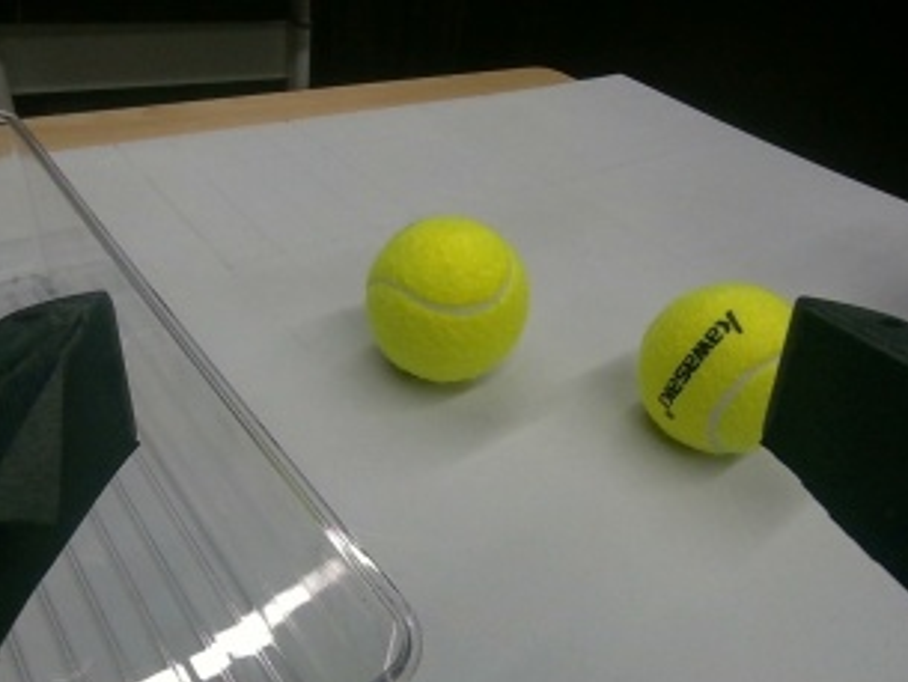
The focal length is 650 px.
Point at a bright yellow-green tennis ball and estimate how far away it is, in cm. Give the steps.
Location: (451, 293)
Opposite edges: (448, 215), (448, 379)
Apparent span = 379 - 215 = 164 px
Real span ≈ 6.2 cm
Depth = focal length · real span / apparent span = 650 · 6.2 / 164 = 24.6 cm
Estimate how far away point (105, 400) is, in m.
0.081
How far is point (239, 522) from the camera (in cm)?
20.4
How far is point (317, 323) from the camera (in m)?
0.288
